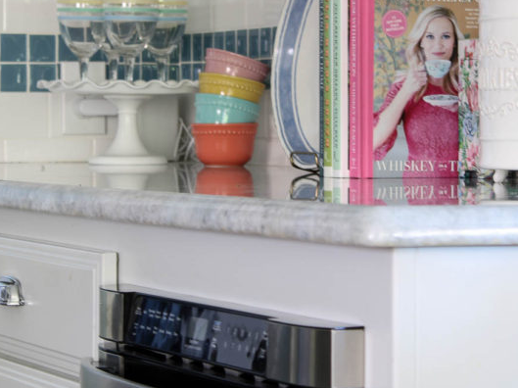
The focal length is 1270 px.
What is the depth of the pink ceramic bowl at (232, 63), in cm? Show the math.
Edges: (204, 60), (268, 70)
Real size ≈ 11.5 cm
Apparent size = √((268 − 204)² + (70 − 60)²) = 65 px
Distance from the camera = focal length × real size ÷ apparent size = 1270 × 11.5 ÷ 65 = 224.7 cm
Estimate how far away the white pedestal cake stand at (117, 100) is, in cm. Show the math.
Edges: (42, 88), (195, 91)
Real size ≈ 29.2 cm
Apparent size = √((195 − 42)² + (91 − 88)²) = 153 px
Distance from the camera = focal length × real size ÷ apparent size = 1270 × 29.2 ÷ 153 = 242.4 cm
